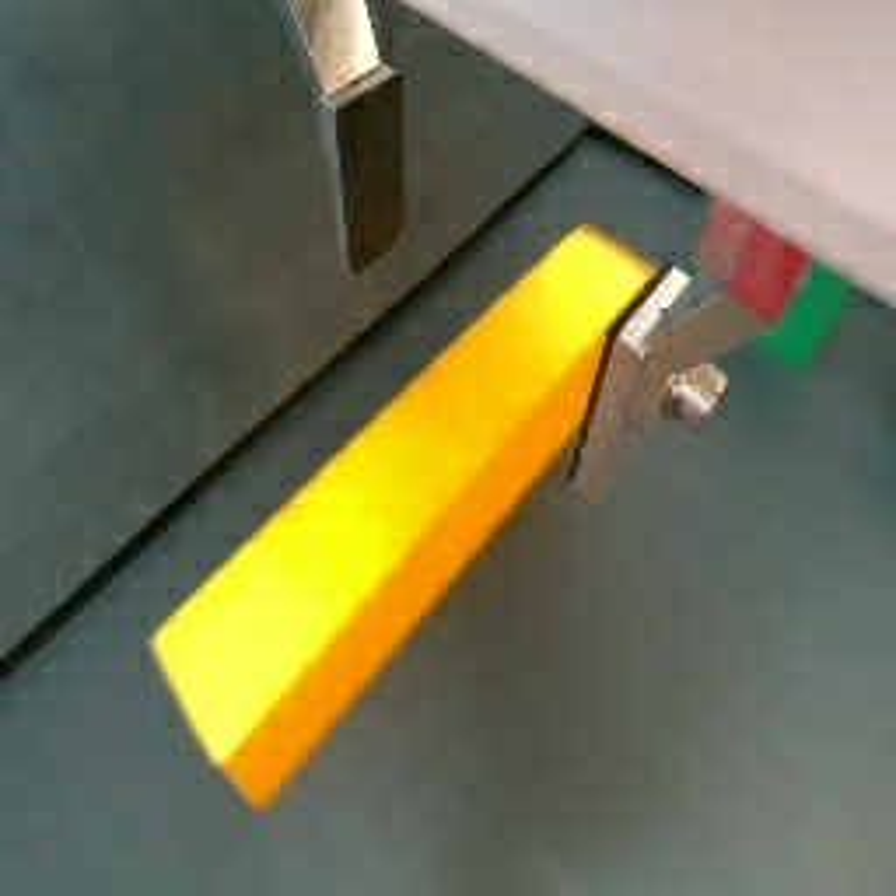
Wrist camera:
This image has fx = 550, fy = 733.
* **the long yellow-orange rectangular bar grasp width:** 54 mm.
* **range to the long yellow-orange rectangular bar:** 147 mm.
